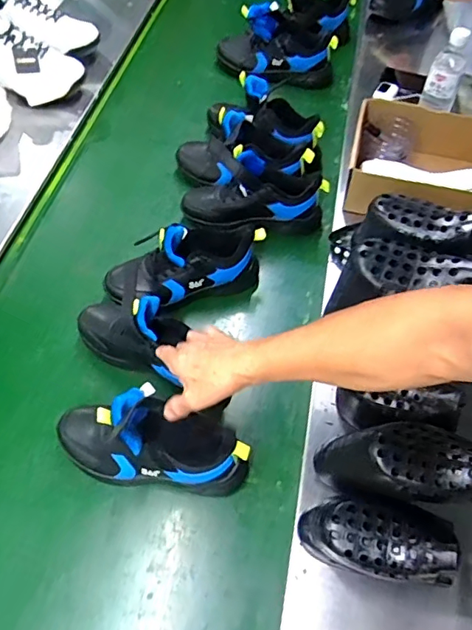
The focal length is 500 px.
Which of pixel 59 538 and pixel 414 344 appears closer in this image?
pixel 414 344

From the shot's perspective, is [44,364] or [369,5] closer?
[44,364]

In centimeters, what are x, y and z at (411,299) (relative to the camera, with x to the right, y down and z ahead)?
(15.0, -1.3, 42.3)

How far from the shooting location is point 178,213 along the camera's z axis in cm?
97.4

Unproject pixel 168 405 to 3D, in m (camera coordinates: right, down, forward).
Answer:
(-0.081, 0.109, 0.603)

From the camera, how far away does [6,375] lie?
0.809 meters

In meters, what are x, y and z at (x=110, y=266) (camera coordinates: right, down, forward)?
(-0.219, -0.084, 0.876)

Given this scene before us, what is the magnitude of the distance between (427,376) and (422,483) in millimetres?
129

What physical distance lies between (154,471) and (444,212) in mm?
503

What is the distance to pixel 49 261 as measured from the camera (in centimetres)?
89.9

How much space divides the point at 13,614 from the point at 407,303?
0.580 m

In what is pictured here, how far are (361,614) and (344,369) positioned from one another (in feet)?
1.062

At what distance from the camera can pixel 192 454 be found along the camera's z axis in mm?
654

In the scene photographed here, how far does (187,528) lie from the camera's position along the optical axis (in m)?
0.658

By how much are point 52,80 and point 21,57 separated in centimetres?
7.4

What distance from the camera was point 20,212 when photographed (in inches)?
37.23

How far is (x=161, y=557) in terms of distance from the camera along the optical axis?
640mm

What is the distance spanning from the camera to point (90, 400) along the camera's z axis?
765 mm

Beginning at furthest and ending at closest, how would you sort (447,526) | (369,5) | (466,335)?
(369,5)
(447,526)
(466,335)

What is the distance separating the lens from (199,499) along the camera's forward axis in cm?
67.7

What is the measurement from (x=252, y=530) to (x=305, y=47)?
1081mm

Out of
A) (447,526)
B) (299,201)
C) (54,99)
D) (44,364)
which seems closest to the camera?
(447,526)

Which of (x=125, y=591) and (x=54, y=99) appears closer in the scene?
(x=125, y=591)
